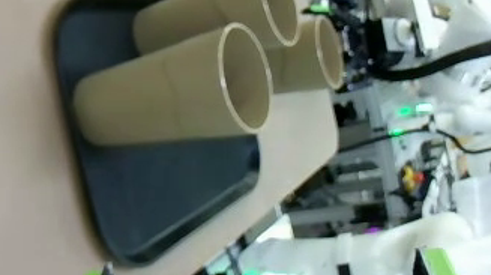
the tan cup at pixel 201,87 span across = 72 mm
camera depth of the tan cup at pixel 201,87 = 391 mm
